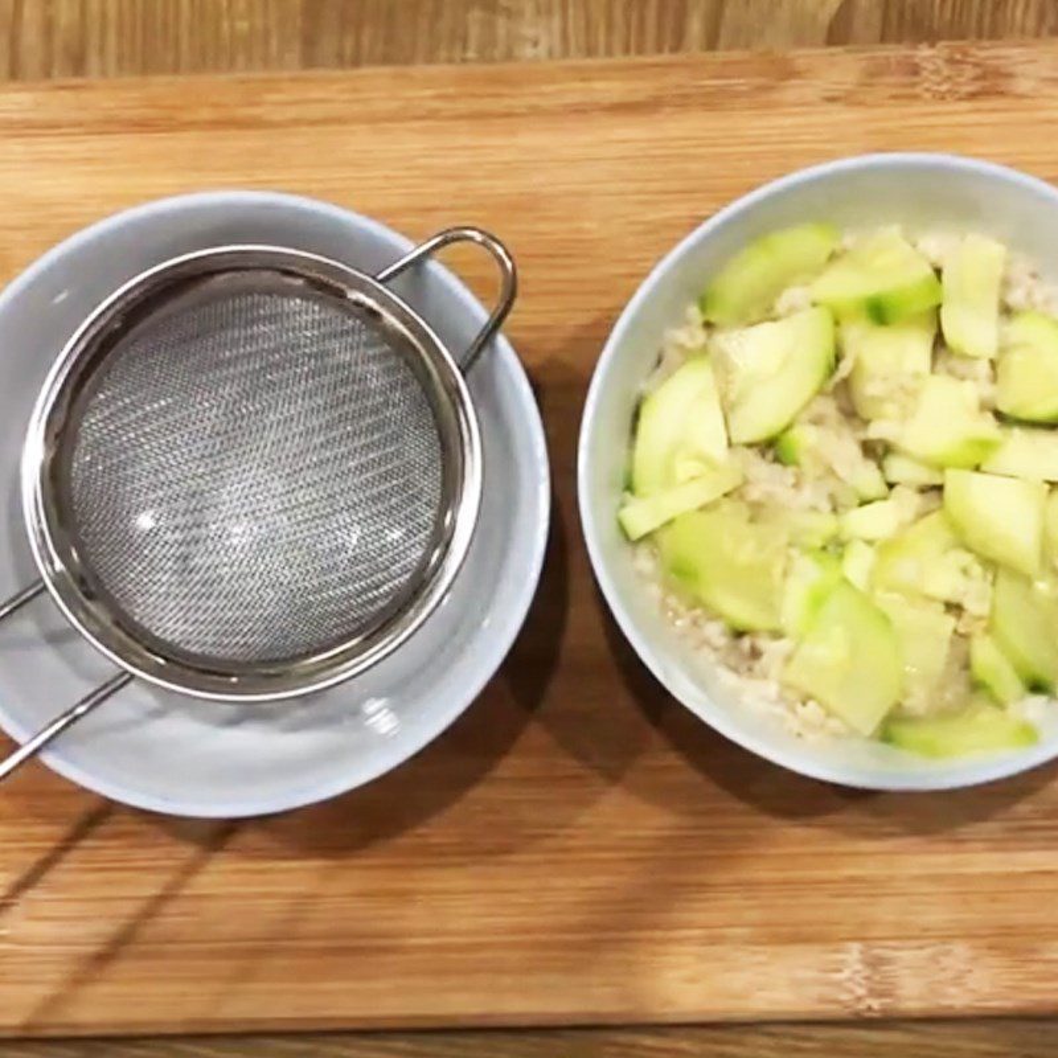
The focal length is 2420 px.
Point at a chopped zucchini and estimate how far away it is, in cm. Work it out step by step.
Location: (962, 733)
Edge pixels: (882, 734), (1036, 730)
Size in the image = √((1036 - 882)² + (734 - 730)²) = 154 px
Actual size ≈ 3.2 cm
Distance = focal length · actual size / size in the image = 2420 · 3.2 / 154 = 50.3 cm
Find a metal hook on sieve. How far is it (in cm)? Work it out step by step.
Location: (504, 279)
Edge pixels: (433, 237), (503, 324)
Size in the image = √((503 - 433)² + (324 - 237)²) = 112 px
Actual size ≈ 2.3 cm
Distance = focal length · actual size / size in the image = 2420 · 2.3 / 112 = 49.7 cm
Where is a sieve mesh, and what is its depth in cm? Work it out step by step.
Location: (254, 475)
Edge pixels: (162, 647), (347, 303)
Size in the image = √((347 - 162)² + (647 - 303)²) = 391 px
Actual size ≈ 8.4 cm
Distance = focal length · actual size / size in the image = 2420 · 8.4 / 391 = 52.0 cm
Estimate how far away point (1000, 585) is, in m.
0.504
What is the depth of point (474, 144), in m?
0.530
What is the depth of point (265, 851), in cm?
52.3
